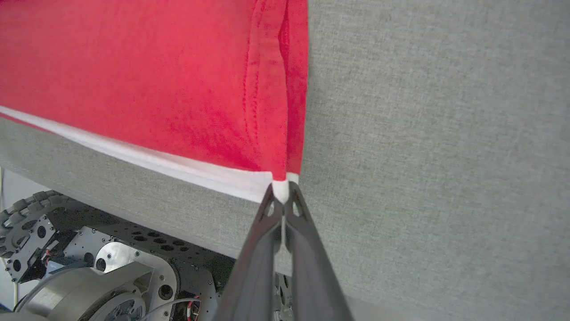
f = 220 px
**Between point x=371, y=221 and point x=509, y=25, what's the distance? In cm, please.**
14.9 centimetres

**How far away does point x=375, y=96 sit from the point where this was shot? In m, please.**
0.137 metres

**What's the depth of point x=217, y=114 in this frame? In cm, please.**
13.2 centimetres

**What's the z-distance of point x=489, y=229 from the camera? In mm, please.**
134 millimetres

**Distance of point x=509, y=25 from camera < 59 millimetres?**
No

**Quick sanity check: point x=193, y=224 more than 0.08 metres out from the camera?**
Yes

